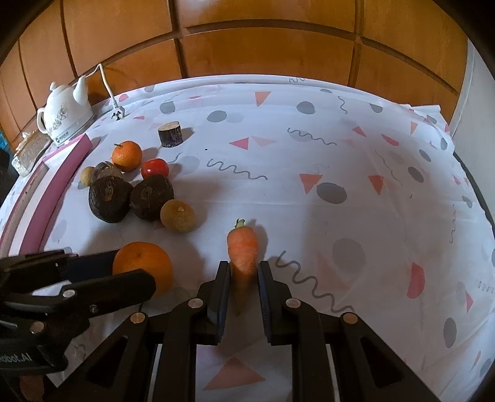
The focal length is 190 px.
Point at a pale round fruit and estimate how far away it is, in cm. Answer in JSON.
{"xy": [178, 216], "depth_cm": 13.6}
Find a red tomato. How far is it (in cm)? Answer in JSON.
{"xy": [153, 166], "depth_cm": 17.1}
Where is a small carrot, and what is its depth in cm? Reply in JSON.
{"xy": [241, 239], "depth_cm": 12.5}
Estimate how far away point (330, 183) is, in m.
0.173
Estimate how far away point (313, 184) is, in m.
0.174
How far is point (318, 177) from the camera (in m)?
0.179
